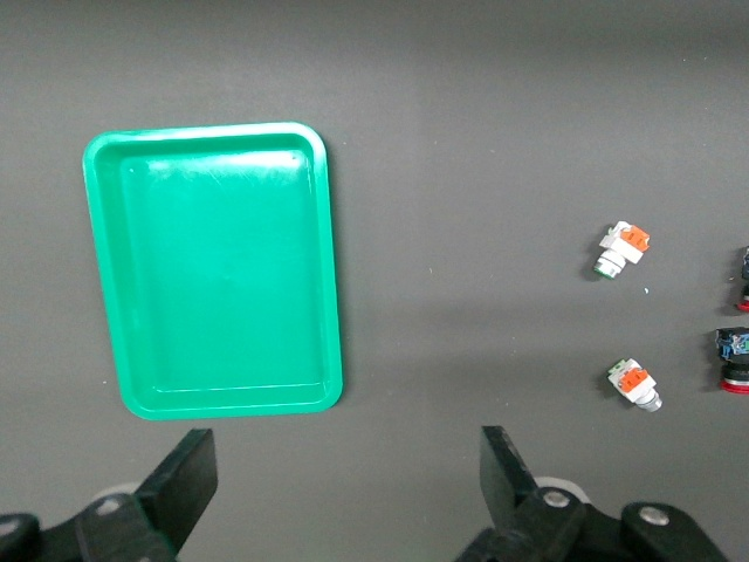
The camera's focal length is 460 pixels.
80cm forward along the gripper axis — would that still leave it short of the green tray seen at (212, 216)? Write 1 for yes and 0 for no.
0
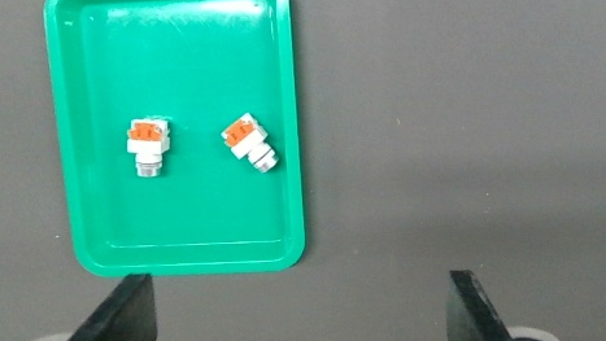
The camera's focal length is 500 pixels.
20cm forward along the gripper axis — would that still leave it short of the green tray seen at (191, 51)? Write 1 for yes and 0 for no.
1
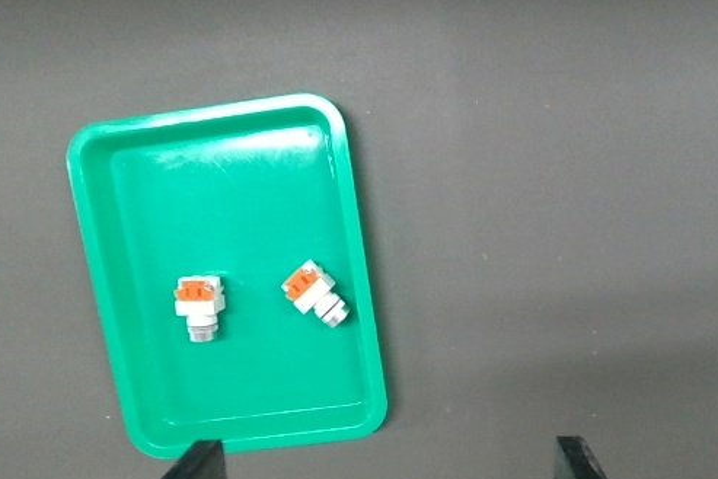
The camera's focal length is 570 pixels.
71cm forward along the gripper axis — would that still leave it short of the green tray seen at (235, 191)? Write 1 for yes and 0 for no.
0
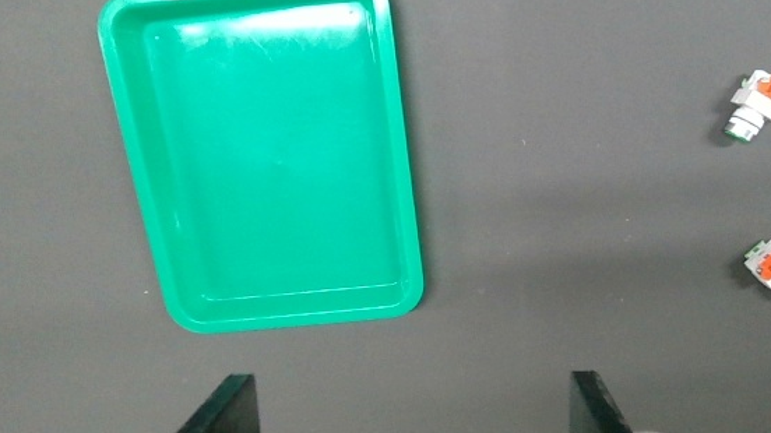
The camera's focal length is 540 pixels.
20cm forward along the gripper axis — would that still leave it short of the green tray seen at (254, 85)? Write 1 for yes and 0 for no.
1
